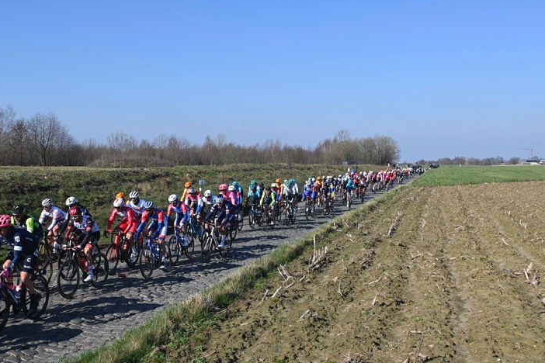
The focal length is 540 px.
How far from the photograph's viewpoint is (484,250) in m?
16.0

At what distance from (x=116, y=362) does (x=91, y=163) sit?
196 ft

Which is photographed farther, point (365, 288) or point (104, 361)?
point (365, 288)

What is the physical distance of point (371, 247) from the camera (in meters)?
16.7

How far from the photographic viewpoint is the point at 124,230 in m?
12.7

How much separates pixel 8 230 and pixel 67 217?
3.66m

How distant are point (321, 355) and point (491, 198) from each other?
115ft

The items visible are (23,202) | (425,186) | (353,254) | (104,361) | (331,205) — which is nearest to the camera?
(104,361)

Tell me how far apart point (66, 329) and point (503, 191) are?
149 feet

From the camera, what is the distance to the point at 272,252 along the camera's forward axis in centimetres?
1624

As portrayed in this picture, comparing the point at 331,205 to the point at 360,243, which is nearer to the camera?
the point at 360,243

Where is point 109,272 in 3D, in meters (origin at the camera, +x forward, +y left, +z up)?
(12.89, 3.98, -2.24)

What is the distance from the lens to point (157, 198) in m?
31.7

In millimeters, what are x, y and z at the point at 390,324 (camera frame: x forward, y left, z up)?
(8587, -1868, -2281)

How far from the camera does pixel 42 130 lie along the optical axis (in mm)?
64217

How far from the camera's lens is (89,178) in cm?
3308

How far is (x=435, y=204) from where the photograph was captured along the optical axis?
116 ft

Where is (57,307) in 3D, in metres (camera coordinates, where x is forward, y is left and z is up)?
(9.97, 4.11, -2.41)

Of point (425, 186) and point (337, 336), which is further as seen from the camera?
point (425, 186)

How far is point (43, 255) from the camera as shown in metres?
12.6

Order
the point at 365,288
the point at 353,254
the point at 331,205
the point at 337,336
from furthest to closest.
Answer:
1. the point at 331,205
2. the point at 353,254
3. the point at 365,288
4. the point at 337,336

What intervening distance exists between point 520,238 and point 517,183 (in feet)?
172

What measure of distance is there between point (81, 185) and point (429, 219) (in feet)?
64.0
